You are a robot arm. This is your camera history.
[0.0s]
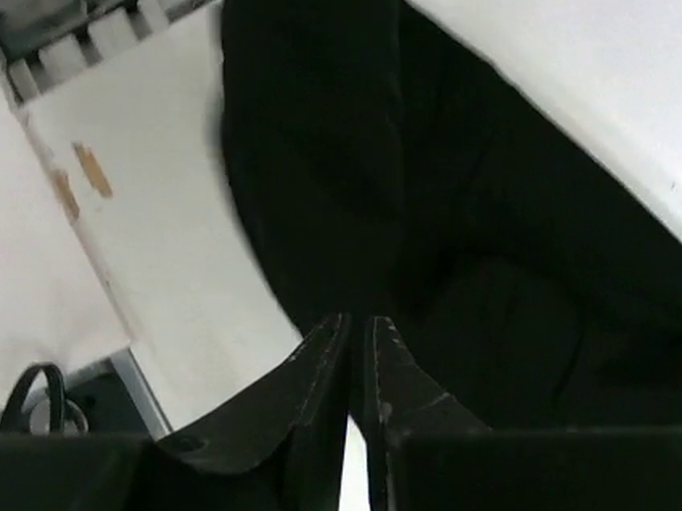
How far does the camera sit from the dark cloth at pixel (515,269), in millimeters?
296

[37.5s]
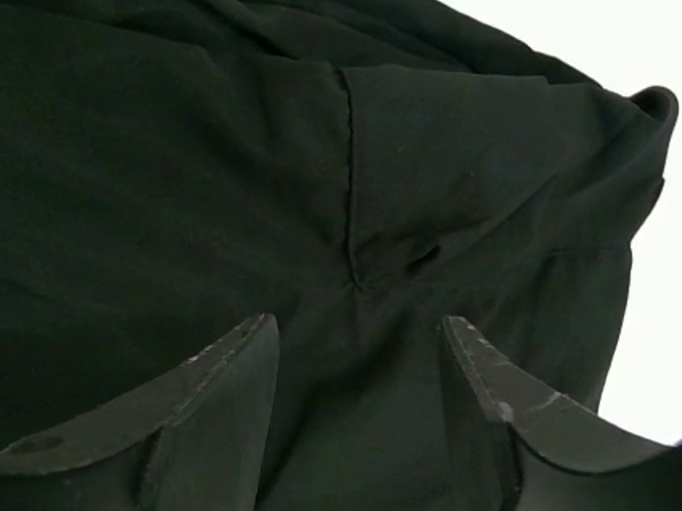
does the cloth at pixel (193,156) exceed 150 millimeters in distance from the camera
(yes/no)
yes

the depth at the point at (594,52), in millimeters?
311

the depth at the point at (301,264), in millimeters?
213

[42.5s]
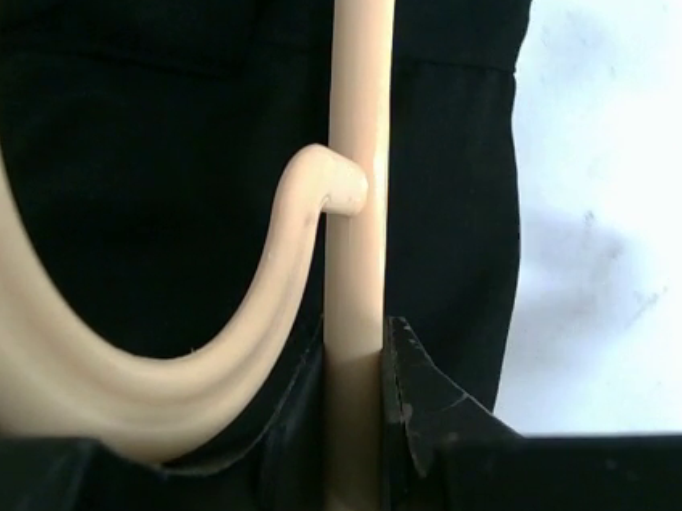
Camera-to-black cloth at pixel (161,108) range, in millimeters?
187

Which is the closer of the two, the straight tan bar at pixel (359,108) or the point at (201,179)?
straight tan bar at pixel (359,108)

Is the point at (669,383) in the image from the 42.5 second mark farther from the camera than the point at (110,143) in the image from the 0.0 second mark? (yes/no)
yes

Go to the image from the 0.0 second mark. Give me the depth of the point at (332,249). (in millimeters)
304

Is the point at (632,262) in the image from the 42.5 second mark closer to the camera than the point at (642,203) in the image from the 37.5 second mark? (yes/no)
no

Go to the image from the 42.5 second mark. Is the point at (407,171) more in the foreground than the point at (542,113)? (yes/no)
yes

